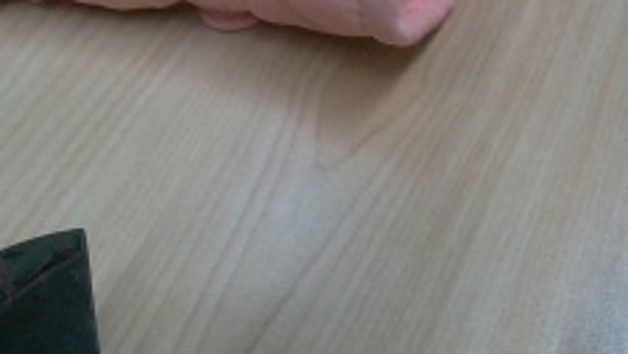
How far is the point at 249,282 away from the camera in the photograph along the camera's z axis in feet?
0.406

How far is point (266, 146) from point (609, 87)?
8.2 cm

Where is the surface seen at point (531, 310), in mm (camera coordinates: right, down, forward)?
(42, 26, 113)

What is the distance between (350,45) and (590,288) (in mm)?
85

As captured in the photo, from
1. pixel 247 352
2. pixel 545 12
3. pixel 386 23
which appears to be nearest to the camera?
pixel 247 352

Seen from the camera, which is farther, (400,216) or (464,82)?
(464,82)

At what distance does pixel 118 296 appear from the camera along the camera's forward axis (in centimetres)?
12.6

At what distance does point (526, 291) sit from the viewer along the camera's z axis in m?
0.115

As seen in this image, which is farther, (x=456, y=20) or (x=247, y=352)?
(x=456, y=20)

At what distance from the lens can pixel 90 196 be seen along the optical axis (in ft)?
0.467

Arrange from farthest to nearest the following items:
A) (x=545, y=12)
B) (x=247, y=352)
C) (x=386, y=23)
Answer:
1. (x=545, y=12)
2. (x=386, y=23)
3. (x=247, y=352)

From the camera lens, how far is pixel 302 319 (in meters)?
0.117

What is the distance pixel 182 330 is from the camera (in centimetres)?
11.9

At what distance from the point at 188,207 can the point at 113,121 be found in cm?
3.6

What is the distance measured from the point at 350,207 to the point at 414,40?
1.62 inches

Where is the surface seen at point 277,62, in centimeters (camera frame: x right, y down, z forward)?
(-0.9, -2.9, 16.1)

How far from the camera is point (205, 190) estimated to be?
0.456 ft

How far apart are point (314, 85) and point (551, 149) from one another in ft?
0.192

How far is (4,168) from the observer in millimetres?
151

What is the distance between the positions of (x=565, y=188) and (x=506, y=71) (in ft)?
0.118

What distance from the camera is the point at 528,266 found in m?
0.118

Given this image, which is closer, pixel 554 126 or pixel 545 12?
pixel 554 126

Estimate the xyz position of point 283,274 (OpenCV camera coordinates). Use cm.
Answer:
(-0.6, 2.0, 12.4)
